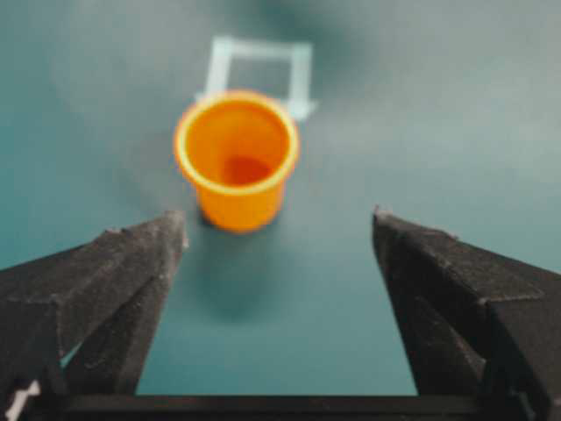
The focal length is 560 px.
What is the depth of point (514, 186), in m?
0.330
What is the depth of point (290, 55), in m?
0.374
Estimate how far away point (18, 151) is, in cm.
33.0
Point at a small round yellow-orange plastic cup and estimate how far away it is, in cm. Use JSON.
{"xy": [237, 145], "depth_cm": 30.4}
